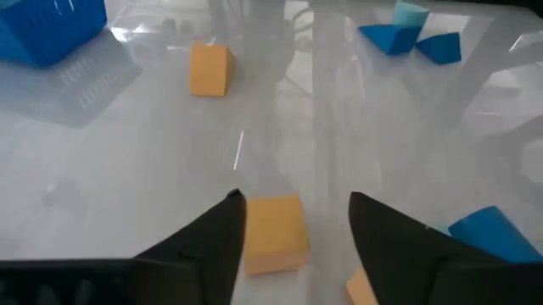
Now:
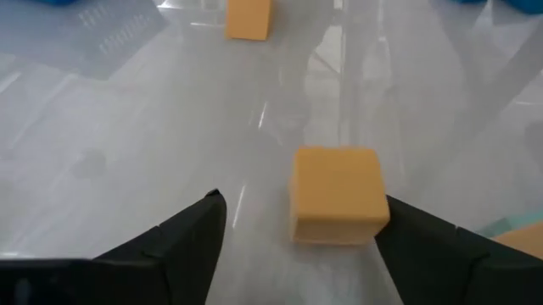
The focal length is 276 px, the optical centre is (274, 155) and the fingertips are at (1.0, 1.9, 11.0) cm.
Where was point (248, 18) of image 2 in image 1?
[208, 77]
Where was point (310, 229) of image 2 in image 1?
[256, 263]
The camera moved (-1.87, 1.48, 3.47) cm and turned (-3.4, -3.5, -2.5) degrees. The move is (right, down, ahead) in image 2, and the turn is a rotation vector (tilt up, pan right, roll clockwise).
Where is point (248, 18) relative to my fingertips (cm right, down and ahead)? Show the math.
In image 1: (208, 77)
Lens distortion: small
Without the rotation = (208, 77) rotated by (3.4, 3.5, 2.5) degrees = (228, 58)
Parallax in y = 58 − 18 = 40 px
Pixels from centre = 58 − 155 = -97 px
Depth = (focal length × move down − pixels from centre × move ahead) / parallax = (276 × 1.48 − (-97) × 3.47) / 40 = (408.48 − (-336.59)) / 40 = 745.07 / 40 = 18.6 cm
Right of the camera = (x − centre x) × depth / focal length = (248 − 274) × 18.6 / 276 = -1.8 cm
Down from the camera = (y − centre y) × depth / focal length = (18 − 155) × 18.6 / 276 = -9.2 cm
From the fingertips = (right, down, depth) − fingertips = (-1.8, -9.2, 18.6) − (1.0, 1.9, 11.0) = (-2.8, -11.1, 7.6) cm
If I closed now, would that point be between the fingertips? no
